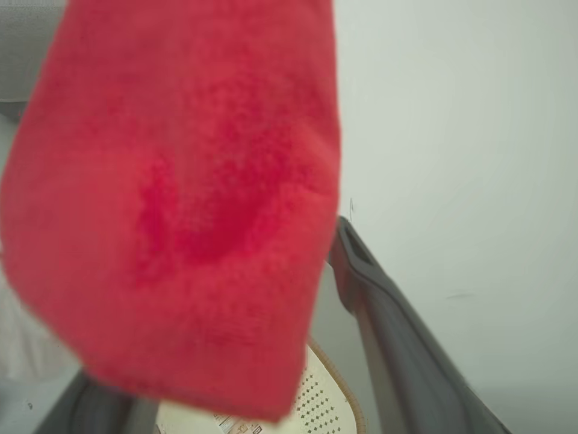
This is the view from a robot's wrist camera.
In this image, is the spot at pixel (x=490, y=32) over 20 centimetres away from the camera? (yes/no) Yes
